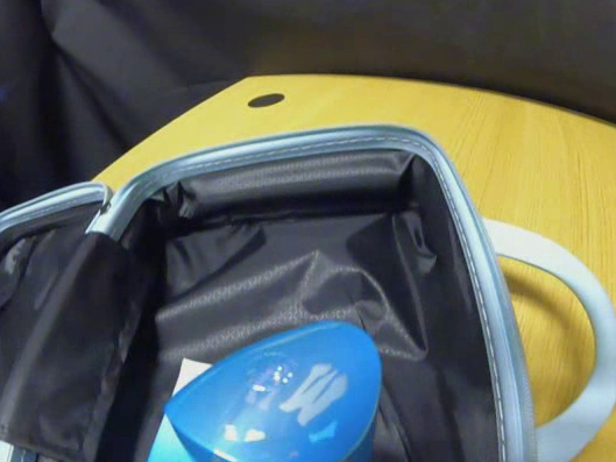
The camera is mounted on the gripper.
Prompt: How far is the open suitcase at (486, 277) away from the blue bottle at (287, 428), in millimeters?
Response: 115 mm

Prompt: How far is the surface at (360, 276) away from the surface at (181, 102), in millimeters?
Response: 740 mm

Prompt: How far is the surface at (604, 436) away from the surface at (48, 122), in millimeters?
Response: 1139 mm

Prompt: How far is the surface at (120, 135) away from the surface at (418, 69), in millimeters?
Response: 792 mm

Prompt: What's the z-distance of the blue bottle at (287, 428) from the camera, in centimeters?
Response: 6 cm

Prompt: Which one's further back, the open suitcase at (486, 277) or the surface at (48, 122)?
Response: the surface at (48, 122)

